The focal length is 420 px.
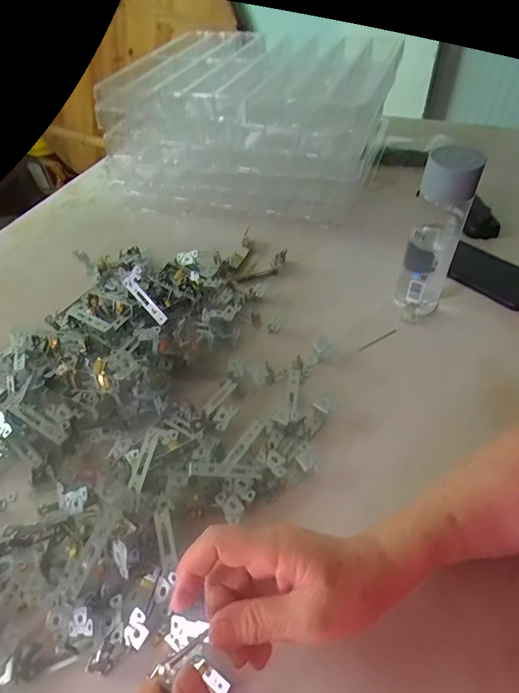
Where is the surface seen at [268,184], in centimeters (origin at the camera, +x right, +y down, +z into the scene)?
(1.5, -25.8, 66.4)

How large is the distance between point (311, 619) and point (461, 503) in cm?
14.8

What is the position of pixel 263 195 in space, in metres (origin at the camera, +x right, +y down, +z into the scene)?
(0.006, -0.247, 0.682)

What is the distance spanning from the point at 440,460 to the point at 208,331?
30.4cm

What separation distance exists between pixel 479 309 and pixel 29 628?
600 millimetres

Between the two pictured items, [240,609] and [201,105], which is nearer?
[240,609]

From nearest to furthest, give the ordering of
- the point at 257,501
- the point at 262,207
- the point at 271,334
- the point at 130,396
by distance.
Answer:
the point at 257,501, the point at 130,396, the point at 271,334, the point at 262,207

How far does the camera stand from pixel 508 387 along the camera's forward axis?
479 millimetres

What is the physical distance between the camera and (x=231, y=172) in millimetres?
664

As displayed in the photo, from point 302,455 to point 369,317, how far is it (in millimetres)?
234

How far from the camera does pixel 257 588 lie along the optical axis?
29.3cm

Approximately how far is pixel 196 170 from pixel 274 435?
1.521 feet

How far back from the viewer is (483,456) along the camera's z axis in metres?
0.354

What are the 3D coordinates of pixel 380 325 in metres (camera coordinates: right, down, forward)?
(0.160, -0.028, 0.553)

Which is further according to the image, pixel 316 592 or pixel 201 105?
pixel 201 105

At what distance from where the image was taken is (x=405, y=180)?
819 millimetres

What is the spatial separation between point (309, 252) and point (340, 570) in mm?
537

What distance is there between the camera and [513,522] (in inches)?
12.57

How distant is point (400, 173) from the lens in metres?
0.830

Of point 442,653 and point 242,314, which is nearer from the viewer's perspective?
point 442,653

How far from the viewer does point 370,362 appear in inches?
20.13

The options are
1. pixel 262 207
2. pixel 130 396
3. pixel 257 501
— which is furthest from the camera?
pixel 262 207

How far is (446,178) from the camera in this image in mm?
428
